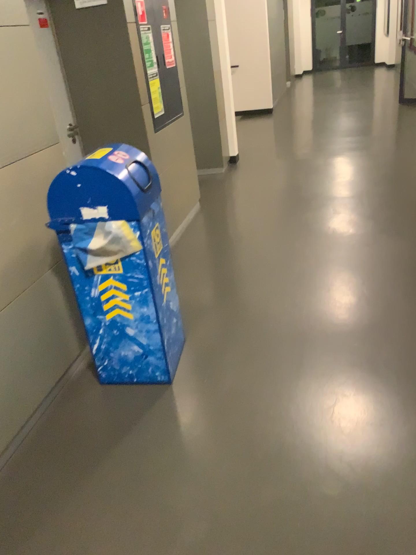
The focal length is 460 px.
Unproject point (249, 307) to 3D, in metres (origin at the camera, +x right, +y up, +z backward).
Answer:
(0.25, -0.21, -2.71)

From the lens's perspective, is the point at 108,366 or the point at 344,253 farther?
the point at 344,253

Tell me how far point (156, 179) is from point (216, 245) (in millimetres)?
1571

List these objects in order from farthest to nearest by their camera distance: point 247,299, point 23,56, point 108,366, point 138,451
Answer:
1. point 247,299
2. point 108,366
3. point 23,56
4. point 138,451

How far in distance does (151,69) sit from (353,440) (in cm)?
282

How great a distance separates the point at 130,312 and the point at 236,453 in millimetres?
747

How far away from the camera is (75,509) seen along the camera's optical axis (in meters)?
1.66

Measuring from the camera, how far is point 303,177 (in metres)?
4.77

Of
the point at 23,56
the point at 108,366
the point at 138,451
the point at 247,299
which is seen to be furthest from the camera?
the point at 247,299

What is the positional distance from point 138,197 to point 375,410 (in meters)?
1.30

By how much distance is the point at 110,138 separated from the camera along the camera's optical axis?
11.0 ft

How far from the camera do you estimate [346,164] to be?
196 inches

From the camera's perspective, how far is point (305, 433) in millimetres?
1839

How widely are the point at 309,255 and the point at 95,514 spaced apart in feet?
6.99

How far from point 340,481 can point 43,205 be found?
167 centimetres

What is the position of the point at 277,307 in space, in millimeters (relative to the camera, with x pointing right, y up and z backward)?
(403, -209, -2664)

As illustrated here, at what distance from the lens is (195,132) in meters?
4.98

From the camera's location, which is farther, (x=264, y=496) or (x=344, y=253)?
(x=344, y=253)

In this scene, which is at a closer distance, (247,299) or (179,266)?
(247,299)

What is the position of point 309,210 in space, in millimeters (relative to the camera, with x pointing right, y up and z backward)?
(873, 519, -3945)

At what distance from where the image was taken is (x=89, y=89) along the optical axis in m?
3.19

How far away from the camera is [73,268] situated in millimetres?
2031

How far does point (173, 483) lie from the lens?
5.59 feet
